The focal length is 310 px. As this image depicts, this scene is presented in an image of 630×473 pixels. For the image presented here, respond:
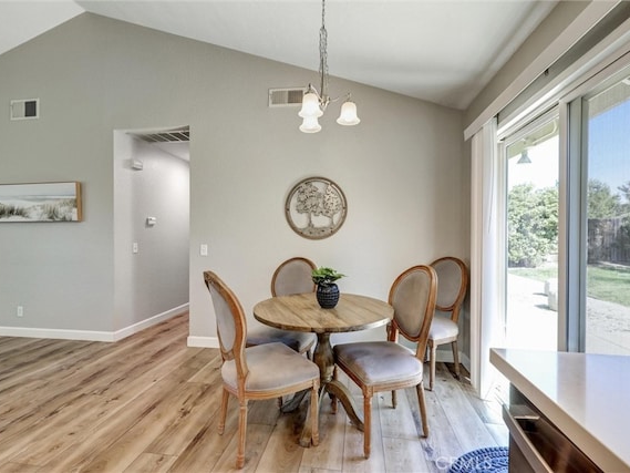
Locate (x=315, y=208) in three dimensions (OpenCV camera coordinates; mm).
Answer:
(-6, -295, 3315)

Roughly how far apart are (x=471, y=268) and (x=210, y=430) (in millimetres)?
2395

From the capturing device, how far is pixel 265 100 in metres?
3.38

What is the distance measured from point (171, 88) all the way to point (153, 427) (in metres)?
3.38

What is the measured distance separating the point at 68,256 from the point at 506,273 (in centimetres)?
472

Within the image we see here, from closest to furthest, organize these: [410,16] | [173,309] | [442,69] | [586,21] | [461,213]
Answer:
[586,21], [410,16], [442,69], [461,213], [173,309]

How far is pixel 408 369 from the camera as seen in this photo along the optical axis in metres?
1.92

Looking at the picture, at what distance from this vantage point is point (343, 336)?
339 cm

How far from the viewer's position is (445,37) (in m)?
2.22

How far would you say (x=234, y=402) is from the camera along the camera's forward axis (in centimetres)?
237

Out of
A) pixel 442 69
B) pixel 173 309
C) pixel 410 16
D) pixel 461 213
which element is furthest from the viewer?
pixel 173 309

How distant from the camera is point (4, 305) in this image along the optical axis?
12.3 ft

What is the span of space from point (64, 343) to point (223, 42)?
12.7ft

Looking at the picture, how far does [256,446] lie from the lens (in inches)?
73.1

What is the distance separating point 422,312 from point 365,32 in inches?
83.2

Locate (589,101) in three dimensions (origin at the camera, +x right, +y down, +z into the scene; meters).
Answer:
(1.43, -0.70, 1.68)

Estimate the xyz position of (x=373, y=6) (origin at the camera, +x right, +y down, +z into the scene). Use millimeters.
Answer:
(390, -1545, 2101)

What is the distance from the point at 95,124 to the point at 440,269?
13.9 ft

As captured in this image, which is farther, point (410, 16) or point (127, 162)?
point (127, 162)

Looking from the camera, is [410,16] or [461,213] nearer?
[410,16]

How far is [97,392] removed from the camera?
96.7 inches

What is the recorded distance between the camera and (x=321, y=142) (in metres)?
3.33

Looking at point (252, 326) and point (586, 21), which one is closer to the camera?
point (586, 21)
